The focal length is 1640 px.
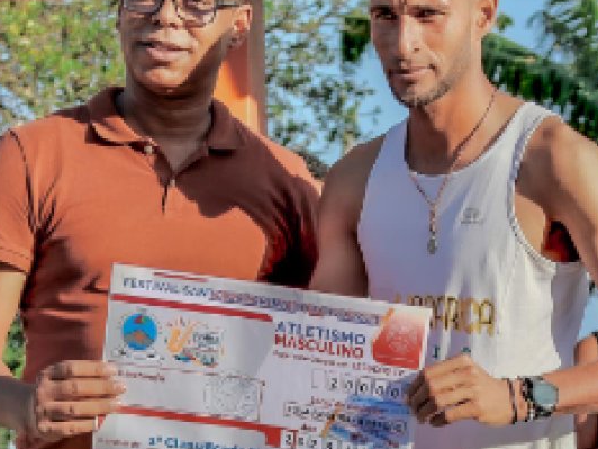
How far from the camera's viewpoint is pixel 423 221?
2357mm

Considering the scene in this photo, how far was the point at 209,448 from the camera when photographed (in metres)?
2.27

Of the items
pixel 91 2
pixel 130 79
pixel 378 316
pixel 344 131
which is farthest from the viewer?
pixel 344 131

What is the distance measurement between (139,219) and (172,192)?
0.07 meters

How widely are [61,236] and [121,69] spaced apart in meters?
7.08

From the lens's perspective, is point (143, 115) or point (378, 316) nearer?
point (378, 316)

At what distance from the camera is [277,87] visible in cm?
1158

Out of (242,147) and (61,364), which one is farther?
(242,147)

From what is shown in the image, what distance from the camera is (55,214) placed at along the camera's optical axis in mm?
2480

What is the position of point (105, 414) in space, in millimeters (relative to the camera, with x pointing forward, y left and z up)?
(2246, 266, -261)

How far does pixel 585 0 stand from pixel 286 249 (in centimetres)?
1469

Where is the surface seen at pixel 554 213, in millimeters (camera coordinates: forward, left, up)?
(2291, -358, 16)

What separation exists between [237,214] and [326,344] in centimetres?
41

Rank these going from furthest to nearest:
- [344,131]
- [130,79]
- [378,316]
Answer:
[344,131] > [130,79] > [378,316]

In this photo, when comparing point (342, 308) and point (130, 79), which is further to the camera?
point (130, 79)

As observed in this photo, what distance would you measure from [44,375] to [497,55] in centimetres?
1588

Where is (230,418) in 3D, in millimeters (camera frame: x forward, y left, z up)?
(2258, 94, -267)

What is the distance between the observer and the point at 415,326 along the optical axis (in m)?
2.16

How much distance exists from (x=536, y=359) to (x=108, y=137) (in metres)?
0.76

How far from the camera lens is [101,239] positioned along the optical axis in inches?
96.9

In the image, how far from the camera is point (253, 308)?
7.36ft

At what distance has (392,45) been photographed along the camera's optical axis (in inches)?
93.1

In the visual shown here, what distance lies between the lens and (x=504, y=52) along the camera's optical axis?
18.0m
